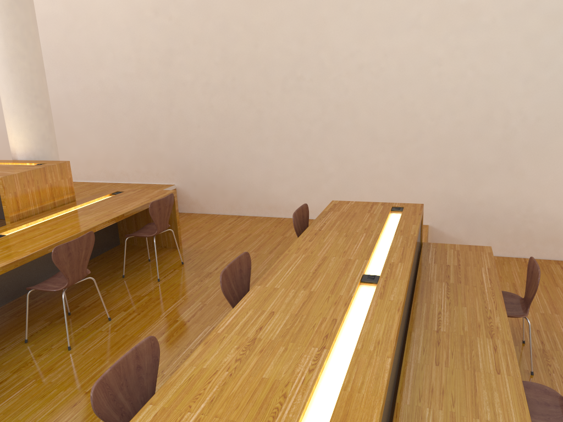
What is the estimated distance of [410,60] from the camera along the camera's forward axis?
5024 mm

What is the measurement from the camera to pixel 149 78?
19.8ft

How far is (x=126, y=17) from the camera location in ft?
19.4

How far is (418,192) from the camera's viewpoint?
17.6 ft

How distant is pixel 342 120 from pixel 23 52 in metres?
3.24

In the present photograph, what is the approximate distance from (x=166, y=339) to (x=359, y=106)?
130 inches

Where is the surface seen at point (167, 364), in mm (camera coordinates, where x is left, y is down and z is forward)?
(687, 927, 2952)

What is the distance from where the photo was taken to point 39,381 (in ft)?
9.31

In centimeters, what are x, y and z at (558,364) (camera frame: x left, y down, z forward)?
(-188, 104, 330)

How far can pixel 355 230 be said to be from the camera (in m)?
3.36

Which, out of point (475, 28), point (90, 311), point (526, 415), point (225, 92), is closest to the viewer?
point (526, 415)

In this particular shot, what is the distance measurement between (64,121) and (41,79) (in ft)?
6.52

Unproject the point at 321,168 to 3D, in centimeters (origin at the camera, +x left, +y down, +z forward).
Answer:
(-47, -49, 563)

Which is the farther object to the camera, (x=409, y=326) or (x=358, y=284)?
(x=409, y=326)

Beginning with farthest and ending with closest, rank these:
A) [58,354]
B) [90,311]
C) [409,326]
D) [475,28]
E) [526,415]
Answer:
[475,28], [90,311], [58,354], [409,326], [526,415]

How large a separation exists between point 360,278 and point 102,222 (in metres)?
2.25

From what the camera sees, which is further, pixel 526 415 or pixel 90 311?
pixel 90 311

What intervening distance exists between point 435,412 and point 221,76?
4.64 metres

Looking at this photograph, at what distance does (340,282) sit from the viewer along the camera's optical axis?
2525 millimetres

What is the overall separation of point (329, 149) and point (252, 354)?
391cm

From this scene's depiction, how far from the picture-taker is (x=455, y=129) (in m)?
5.06

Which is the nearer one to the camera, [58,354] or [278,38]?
[58,354]

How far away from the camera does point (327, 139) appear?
552 centimetres
